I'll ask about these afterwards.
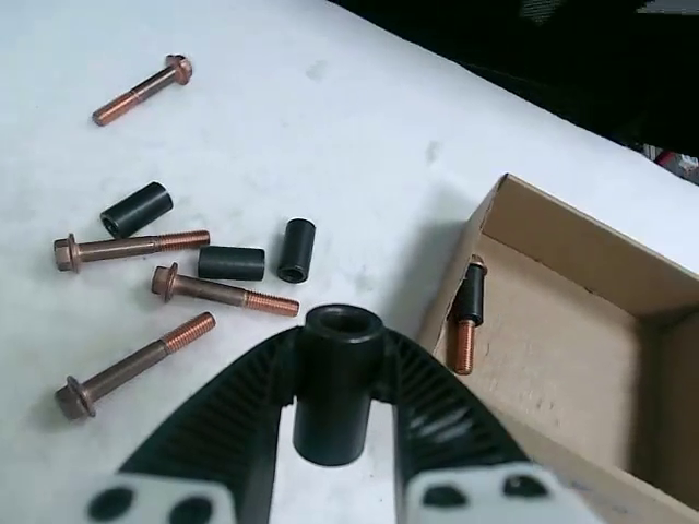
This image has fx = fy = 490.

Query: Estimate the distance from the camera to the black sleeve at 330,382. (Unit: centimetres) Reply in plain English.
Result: 12.1 cm or so.
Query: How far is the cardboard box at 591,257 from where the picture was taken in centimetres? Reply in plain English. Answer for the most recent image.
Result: The camera is 30.8 cm from the cardboard box at 591,257.
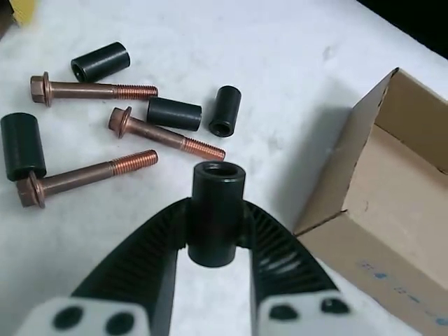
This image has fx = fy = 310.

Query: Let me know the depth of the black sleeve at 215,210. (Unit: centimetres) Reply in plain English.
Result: Its depth is about 11.5 cm.
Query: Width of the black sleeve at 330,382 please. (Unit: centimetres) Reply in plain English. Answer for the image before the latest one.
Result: I'd say 1.8 cm.
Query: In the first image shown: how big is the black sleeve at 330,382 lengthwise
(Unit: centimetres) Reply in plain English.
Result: About 4.4 cm, I think.
